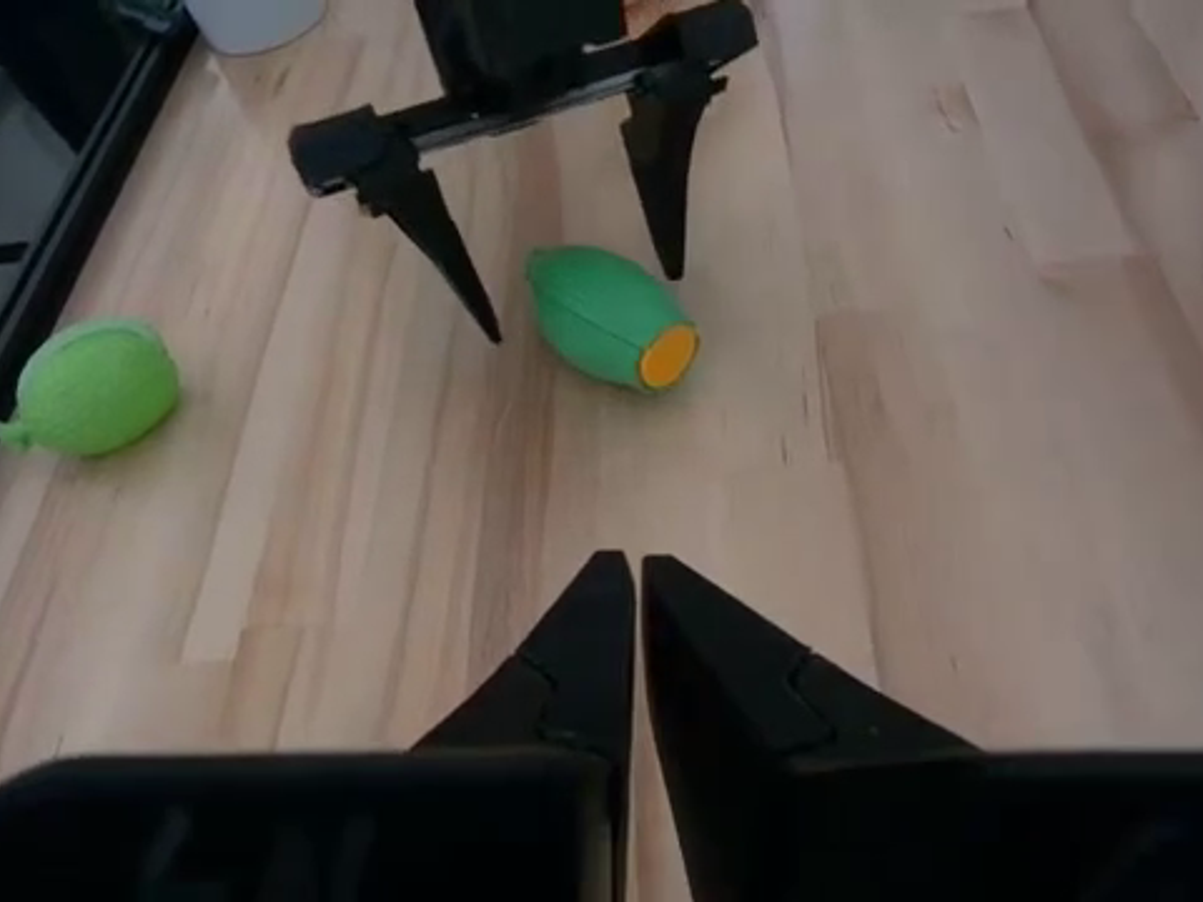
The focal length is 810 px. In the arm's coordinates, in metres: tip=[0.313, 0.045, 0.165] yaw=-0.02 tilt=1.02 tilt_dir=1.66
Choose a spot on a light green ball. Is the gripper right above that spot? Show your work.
Light green ball: pixel (91, 394)
Going straight down, the gripper lands at: (701, 864)
Offset right in the image ~ -0.240 m
Offset up in the image ~ 0.185 m
Image right, in the arm's axes = (cos(yaw), sin(yaw)) = (cos(-0.02), sin(-0.02)) = (1.000, -0.020)
Image up, in the arm's axes = (-sin(yaw), cos(yaw)) = (0.020, 1.000)
Move = offset right * image right + offset up * image up = -0.240 * (1.000, -0.020) + 0.185 * (0.020, 1.000) = (-0.236, 0.190) m
Goal = tip + move = (0.313, 0.045) + (-0.236, 0.190) = (0.077, 0.235) m
Length of the move = sqrt((-0.236)**2 + 0.190**2) = 0.303 m
Lined up (within 0.02 m)? 0.303 >= 0.02, so no
